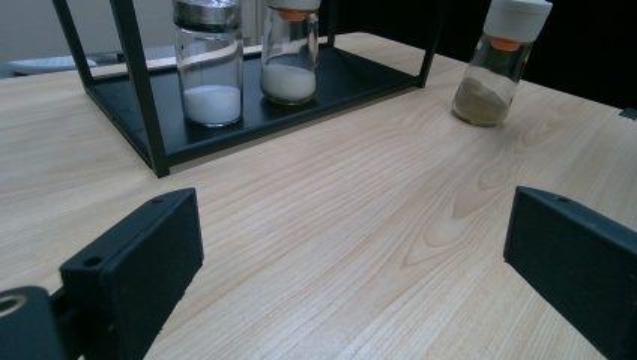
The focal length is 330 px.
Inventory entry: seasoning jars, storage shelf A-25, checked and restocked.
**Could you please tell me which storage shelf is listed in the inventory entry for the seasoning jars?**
The entry lists storage shelf A-25.

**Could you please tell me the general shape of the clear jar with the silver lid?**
Roughly cylindrical

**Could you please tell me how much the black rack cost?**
I'm sorry, but the price of the rack can't be told from the photo.

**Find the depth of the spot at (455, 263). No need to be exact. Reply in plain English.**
In this image, the depth of the spot at (455, 263) is roughly 0.21m.

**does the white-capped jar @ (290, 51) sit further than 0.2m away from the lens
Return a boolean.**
True

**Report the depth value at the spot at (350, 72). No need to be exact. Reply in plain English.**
The picture puts the spot at (350, 72) at a depth of 0.50m.

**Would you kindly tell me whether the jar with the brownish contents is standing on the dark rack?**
No, it is standing directly on the table, away from the rack.

